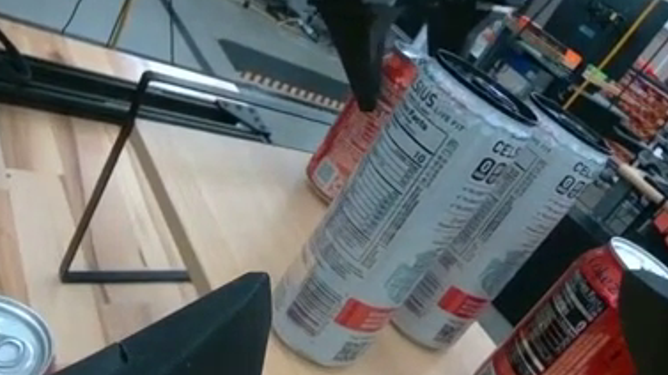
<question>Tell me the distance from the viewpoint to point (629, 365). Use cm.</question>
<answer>approximately 25.9 cm</answer>
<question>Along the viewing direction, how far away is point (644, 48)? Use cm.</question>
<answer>approximately 242.7 cm</answer>
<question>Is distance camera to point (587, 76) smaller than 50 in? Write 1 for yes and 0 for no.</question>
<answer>0</answer>
